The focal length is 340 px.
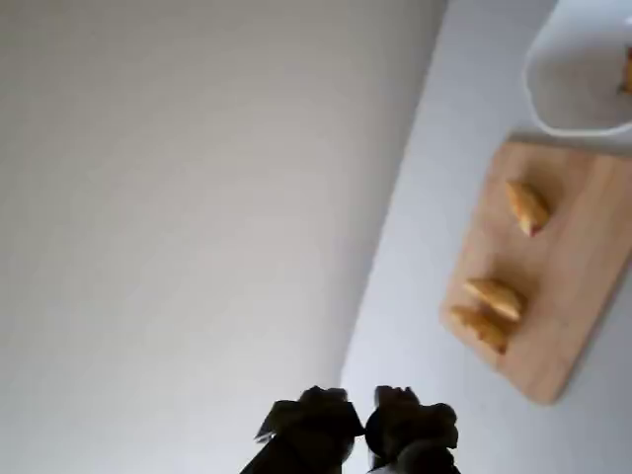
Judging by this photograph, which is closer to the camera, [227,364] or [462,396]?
[462,396]

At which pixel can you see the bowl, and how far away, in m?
(574,88), 0.267 m

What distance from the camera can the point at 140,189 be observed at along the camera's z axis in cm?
44.6

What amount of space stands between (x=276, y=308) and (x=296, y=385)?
0.165 metres

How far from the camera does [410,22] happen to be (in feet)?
1.609

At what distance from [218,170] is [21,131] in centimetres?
22.5

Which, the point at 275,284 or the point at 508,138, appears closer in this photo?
the point at 508,138

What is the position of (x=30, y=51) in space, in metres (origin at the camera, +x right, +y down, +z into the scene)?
(-0.284, -0.228, 0.371)

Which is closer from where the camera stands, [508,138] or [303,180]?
[508,138]

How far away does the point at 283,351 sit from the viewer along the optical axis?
1.941ft

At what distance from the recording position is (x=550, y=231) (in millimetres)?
297

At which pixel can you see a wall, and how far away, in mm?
(197, 197), 471 mm

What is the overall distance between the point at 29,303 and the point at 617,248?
614 mm

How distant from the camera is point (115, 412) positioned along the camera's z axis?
0.522 m

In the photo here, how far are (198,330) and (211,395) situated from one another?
12.4cm

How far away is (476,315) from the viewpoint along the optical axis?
0.363m

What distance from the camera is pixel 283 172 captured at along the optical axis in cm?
49.9

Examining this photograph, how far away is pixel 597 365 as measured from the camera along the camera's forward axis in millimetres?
267

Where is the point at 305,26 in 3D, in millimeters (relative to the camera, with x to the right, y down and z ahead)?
(23, -306, 452)
